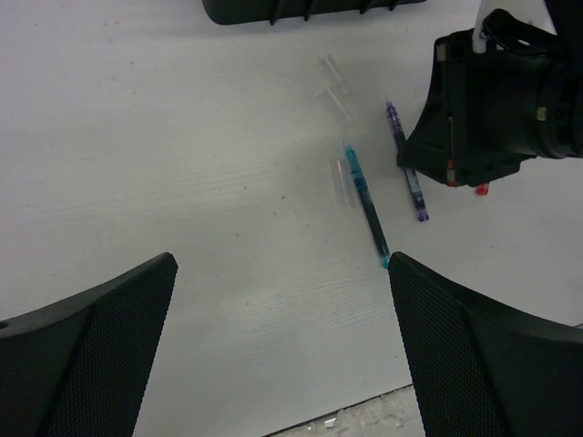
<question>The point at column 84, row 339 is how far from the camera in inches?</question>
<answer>3 inches</answer>
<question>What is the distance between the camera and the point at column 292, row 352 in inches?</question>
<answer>12 inches</answer>
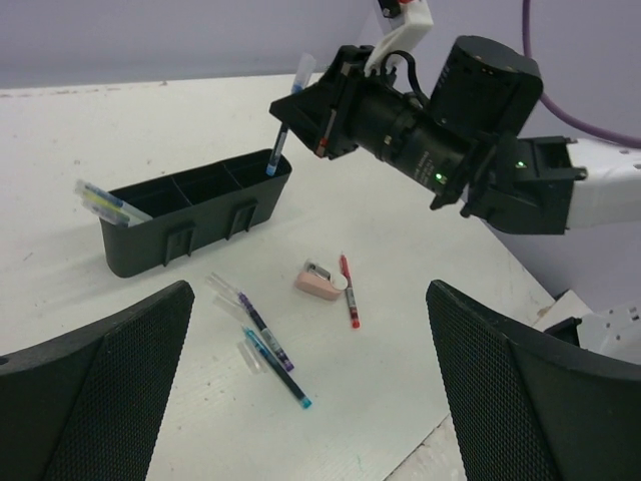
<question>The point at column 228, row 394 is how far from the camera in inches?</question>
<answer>17 inches</answer>
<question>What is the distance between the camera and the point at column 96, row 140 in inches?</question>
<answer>22 inches</answer>
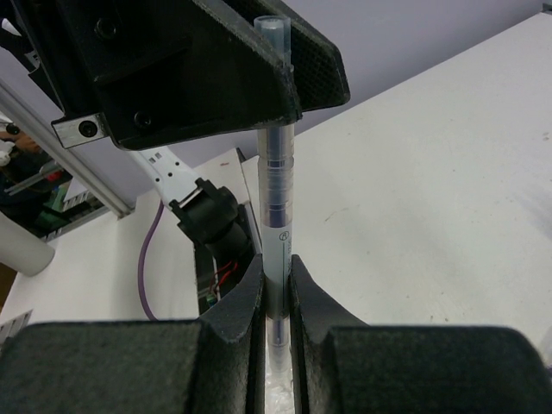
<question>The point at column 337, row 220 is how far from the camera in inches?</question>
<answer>21 inches</answer>
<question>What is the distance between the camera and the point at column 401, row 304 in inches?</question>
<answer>16 inches</answer>
